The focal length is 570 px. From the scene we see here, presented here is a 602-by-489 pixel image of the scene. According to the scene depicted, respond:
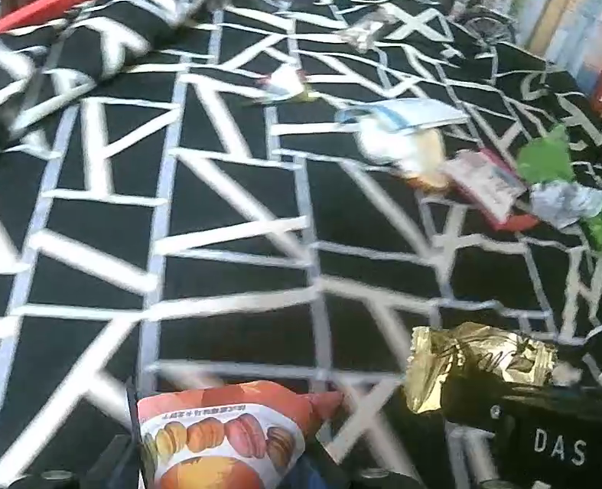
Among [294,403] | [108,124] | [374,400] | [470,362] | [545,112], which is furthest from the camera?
[545,112]

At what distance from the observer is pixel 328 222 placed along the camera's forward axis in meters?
0.348

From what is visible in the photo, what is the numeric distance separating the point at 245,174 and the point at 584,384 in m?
0.252

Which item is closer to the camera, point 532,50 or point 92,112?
point 92,112

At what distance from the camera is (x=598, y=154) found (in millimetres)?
547

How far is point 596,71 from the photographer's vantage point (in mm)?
584

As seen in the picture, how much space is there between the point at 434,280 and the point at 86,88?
10.21 inches

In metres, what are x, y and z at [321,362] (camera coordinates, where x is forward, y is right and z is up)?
(0.279, 0.011, -0.058)

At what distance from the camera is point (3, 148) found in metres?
0.309

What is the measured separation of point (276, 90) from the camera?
1.381ft

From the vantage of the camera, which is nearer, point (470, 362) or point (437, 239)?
point (470, 362)

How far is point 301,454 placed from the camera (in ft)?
0.425

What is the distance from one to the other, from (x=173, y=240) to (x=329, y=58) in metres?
0.273

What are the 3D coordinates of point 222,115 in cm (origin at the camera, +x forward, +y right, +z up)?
(39.3, -5.3, 9.1)

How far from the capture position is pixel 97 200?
31.2 centimetres

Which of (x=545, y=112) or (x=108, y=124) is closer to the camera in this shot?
(x=108, y=124)

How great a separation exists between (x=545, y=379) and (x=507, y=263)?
17.7 centimetres

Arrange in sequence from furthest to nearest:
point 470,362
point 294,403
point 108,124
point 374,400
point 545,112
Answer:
point 545,112 > point 108,124 > point 374,400 > point 470,362 > point 294,403

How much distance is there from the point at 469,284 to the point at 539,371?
14.5 centimetres

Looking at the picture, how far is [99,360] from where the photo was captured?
24.7 cm

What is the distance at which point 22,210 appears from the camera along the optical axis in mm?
292

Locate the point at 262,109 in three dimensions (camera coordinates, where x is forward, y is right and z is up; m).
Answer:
(0.412, -0.026, 0.099)

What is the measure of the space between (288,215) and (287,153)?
5.9cm
